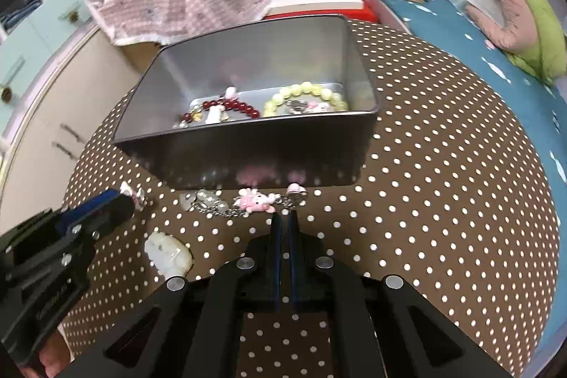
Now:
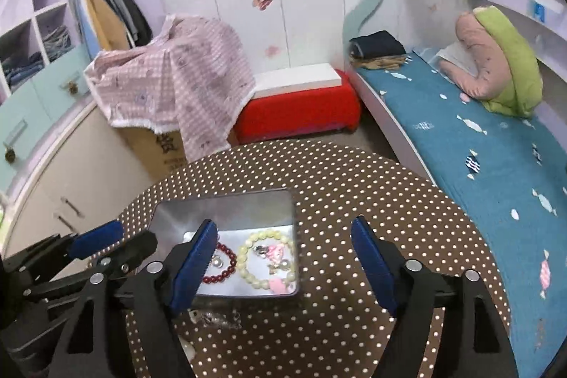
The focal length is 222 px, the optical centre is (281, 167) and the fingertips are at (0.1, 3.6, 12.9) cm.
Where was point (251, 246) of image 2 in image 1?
[282, 103]
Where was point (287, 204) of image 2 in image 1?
[337, 39]
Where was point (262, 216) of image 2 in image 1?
[299, 66]
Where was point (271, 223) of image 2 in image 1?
[310, 74]
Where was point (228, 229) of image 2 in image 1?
[252, 89]
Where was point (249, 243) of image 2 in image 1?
[279, 99]
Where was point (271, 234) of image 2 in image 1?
[308, 90]
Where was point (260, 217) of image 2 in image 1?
[296, 69]
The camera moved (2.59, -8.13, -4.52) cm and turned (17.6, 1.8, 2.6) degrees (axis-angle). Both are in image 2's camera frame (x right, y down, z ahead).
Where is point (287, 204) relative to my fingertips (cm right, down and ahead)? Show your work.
Same point in image 1: (337, 39)
Lens distortion: too large to triangulate
Estimated depth: about 20.7 cm
Right of the camera = (x - centre x) * depth / focal length = (287 - 281) * 20.7 / 222 = 0.6 cm
Down from the camera = (y - centre y) * depth / focal length = (204 - 167) * 20.7 / 222 = 3.4 cm
From the fingertips = (right, down, depth) - fingertips = (0.6, 3.4, 20.7) - (0.1, 3.6, 12.9) = (0.5, -0.2, 7.8) cm
Between the fingers? no
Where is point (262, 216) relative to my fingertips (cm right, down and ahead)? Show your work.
Same point in image 1: (299, 66)
Lens distortion: too large to triangulate
Estimated depth: about 22.2 cm
Right of the camera = (x - centre x) * depth / focal length = (262 - 281) * 22.2 / 222 = -1.9 cm
Down from the camera = (y - centre y) * depth / focal length = (216 - 167) * 22.2 / 222 = 4.9 cm
From the fingertips = (right, down, depth) - fingertips = (-1.9, 4.9, 22.2) - (0.1, 3.6, 12.9) = (-2.0, 1.3, 9.3) cm
Between the fingers? no
